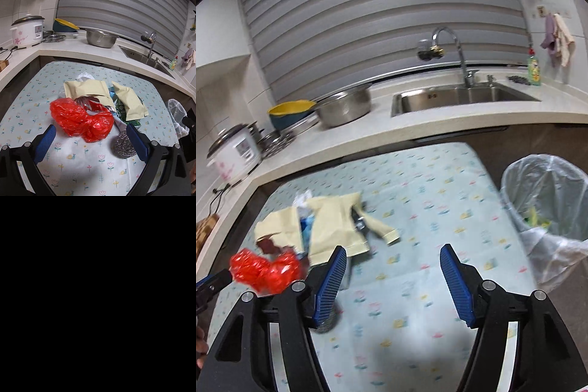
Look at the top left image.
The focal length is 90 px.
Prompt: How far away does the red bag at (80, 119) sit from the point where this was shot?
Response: 19 cm

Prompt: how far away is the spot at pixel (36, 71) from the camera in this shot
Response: 46 cm

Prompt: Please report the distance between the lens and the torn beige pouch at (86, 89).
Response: 22 cm

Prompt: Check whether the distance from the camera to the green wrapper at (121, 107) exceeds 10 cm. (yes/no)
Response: Yes

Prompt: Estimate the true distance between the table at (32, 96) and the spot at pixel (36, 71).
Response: 29 cm

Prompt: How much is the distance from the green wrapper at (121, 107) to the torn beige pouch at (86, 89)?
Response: 13 cm

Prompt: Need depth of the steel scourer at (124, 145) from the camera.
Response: 18 cm

